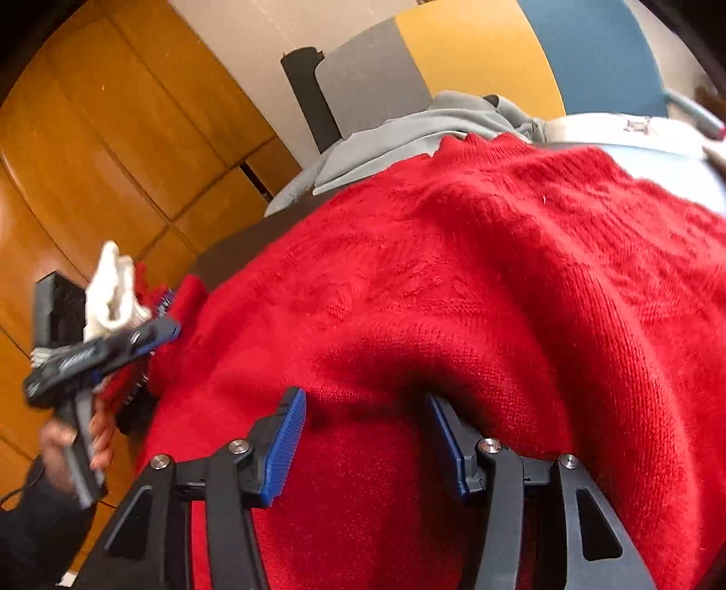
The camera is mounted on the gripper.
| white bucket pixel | not in frame |
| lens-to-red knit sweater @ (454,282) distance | 13.6 cm |
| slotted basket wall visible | no |
